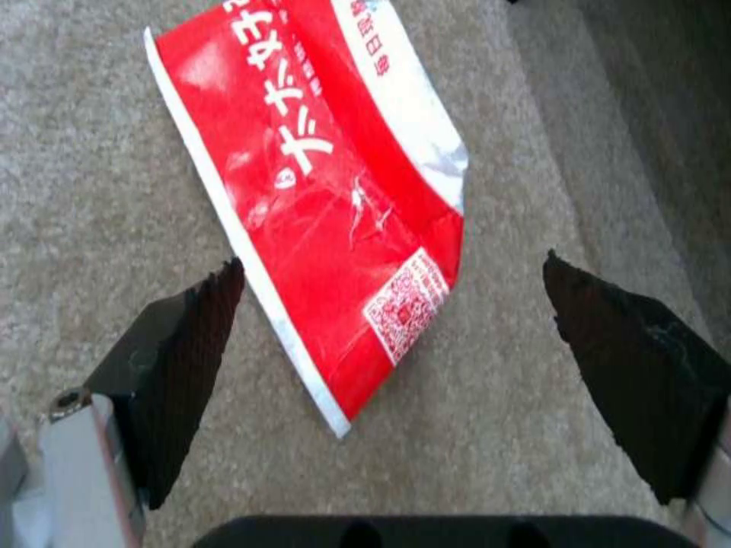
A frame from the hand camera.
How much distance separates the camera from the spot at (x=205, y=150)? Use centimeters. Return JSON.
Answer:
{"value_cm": 16.4}
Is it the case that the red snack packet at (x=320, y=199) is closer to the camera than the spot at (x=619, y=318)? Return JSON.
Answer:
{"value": false}
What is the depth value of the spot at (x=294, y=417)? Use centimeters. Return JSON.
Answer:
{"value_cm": 15.9}
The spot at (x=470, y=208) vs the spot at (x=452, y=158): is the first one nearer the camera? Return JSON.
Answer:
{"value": false}
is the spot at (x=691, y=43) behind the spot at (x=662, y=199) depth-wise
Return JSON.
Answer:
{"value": true}
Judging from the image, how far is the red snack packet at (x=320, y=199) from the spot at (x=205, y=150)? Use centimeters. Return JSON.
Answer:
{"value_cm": 5.3}
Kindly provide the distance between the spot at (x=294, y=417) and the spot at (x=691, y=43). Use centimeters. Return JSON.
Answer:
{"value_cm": 61.6}
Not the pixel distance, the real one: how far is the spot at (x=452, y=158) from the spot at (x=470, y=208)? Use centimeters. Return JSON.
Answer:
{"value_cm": 9.6}
